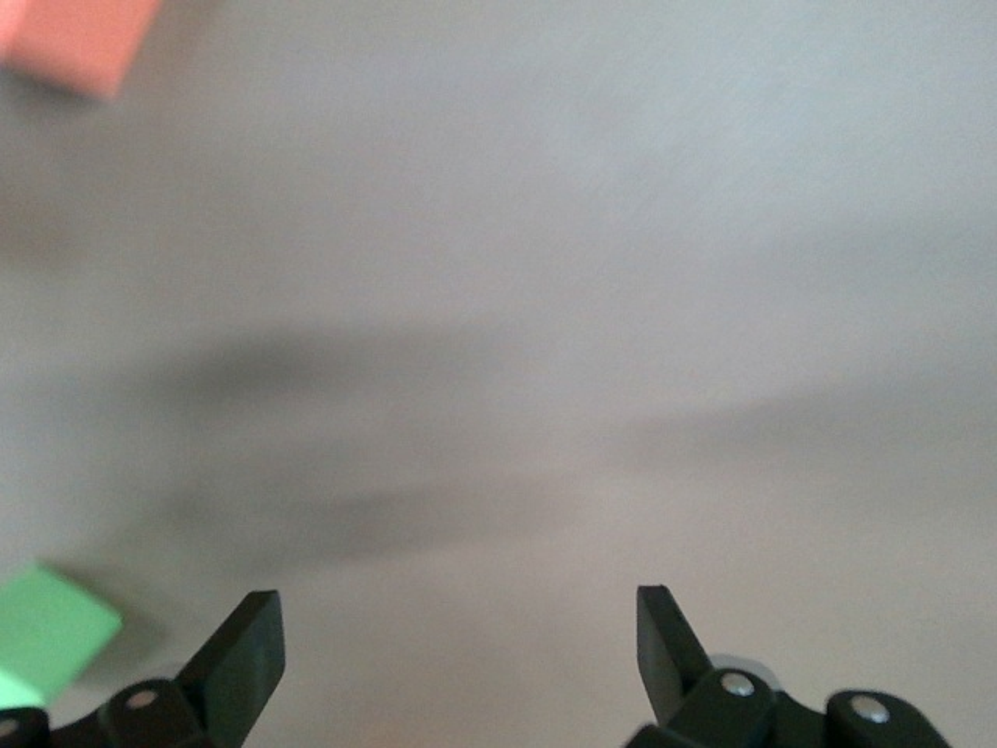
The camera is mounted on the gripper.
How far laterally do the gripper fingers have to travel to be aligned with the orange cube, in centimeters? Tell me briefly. Maybe 16.5 cm left.
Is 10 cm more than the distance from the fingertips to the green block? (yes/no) No.
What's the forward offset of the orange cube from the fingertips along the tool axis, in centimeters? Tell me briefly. Estimated 10.9 cm.
